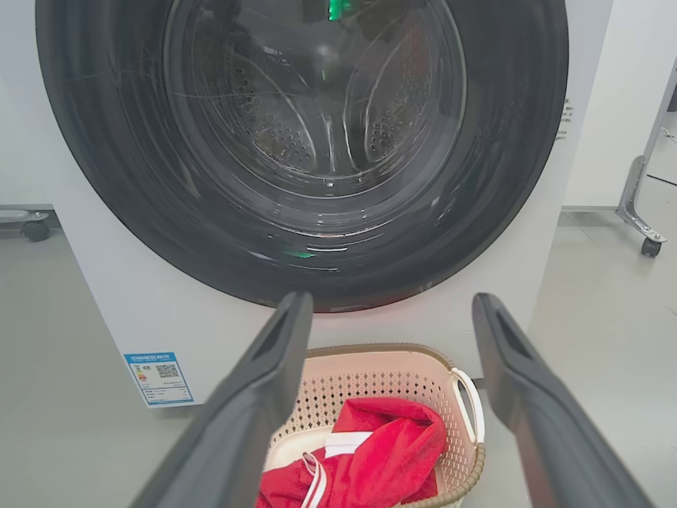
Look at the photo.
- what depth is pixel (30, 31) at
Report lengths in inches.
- approx. 15.2 in
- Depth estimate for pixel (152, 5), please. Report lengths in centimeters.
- approx. 37.3 cm
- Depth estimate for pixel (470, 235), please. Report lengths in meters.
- approx. 0.430 m
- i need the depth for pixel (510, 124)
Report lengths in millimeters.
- approx. 385 mm
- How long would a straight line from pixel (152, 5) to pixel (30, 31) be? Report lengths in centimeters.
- approx. 11.3 cm
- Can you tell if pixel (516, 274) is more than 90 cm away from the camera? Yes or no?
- no
